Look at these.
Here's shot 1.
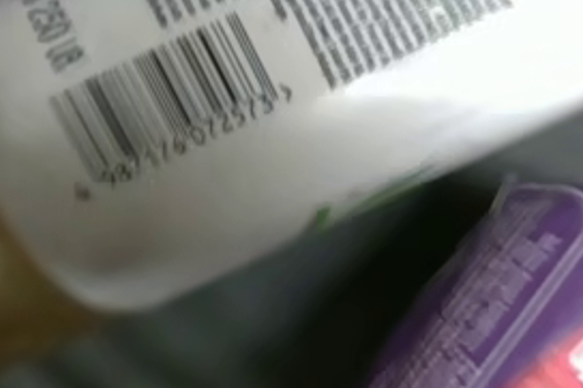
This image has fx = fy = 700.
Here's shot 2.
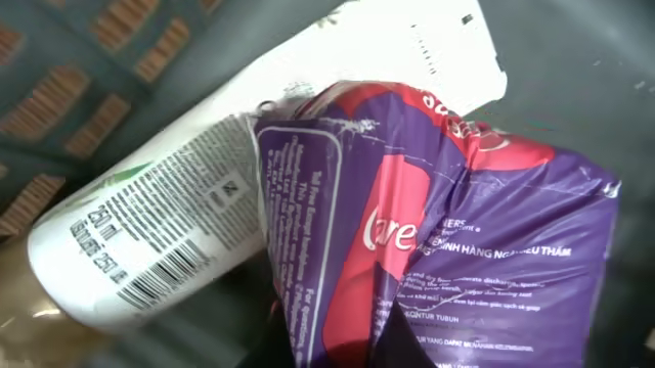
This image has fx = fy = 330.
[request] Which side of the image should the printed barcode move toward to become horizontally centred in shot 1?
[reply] Right
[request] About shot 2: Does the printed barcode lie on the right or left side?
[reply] Left
